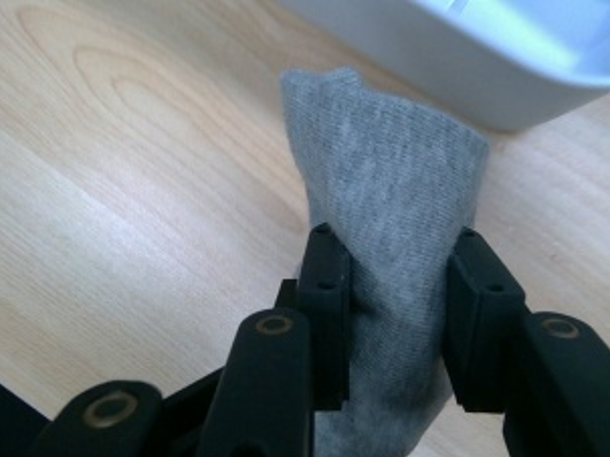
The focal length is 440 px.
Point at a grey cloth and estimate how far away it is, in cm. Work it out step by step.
Location: (388, 156)
Opposite edges: (382, 93), (414, 446)
Size in the image = √((414 - 382)² + (446 - 93)²) = 354 px
Actual size ≈ 7.3 cm
Depth = focal length · actual size / size in the image = 440 · 7.3 / 354 = 9.1 cm
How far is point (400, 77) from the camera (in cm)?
18.1
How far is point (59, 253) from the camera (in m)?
0.191
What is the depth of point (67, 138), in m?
0.190
